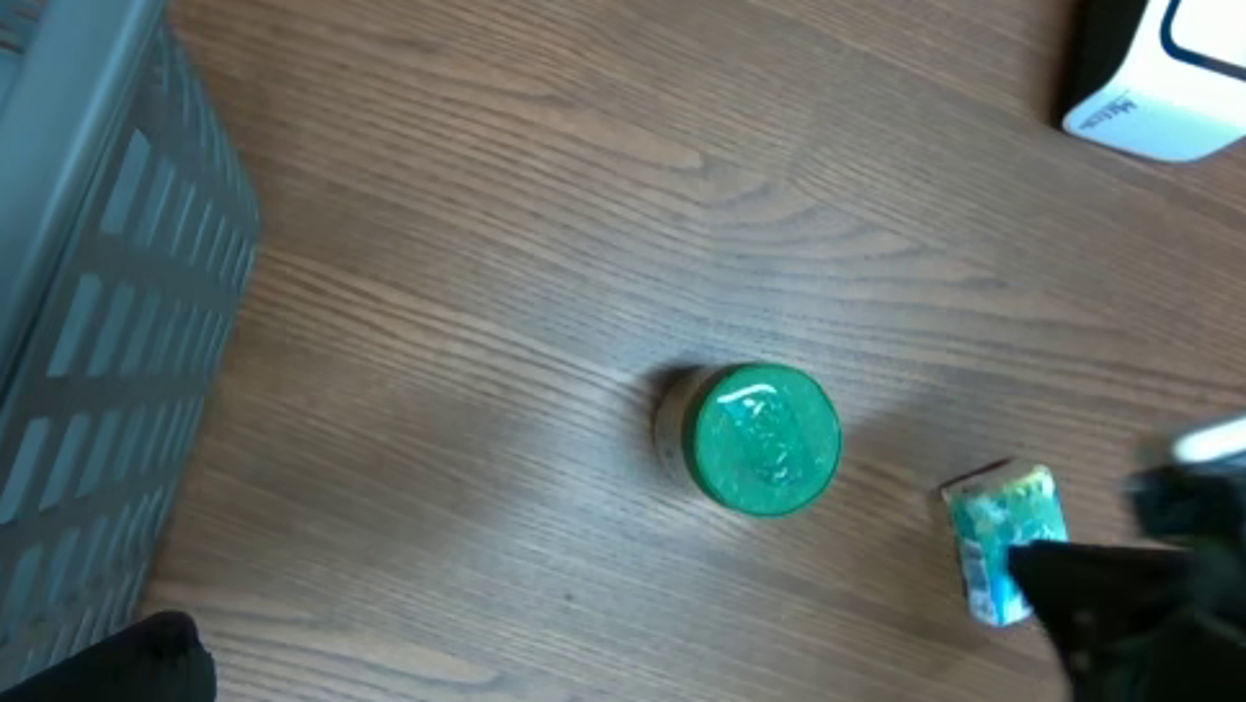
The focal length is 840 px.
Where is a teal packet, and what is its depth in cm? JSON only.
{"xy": [1004, 504], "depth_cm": 42.6}
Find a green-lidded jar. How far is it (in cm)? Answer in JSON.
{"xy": [751, 440], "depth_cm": 35.1}
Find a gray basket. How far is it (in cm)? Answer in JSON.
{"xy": [24, 218], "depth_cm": 14.8}
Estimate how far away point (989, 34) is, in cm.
47.0
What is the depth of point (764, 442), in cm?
35.2
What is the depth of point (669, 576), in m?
0.43
